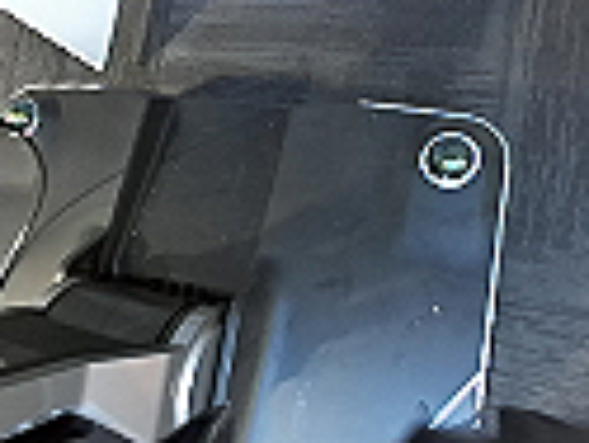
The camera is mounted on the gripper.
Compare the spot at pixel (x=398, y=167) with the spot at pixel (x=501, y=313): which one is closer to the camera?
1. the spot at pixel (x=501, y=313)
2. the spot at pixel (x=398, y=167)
2
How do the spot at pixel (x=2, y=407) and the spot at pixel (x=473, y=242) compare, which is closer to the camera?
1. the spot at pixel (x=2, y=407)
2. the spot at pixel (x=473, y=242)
1
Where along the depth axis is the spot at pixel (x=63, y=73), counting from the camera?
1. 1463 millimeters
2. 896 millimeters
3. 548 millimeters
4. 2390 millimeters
2
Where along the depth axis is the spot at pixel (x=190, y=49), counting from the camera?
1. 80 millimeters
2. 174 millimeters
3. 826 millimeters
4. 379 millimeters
3
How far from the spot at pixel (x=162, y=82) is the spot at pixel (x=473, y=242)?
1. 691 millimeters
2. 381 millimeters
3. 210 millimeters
1
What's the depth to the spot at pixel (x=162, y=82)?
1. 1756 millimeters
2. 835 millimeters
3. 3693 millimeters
2
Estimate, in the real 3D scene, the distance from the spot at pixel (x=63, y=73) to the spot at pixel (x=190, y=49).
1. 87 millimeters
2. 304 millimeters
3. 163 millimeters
2
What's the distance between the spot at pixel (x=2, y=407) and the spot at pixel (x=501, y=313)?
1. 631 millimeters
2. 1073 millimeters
1
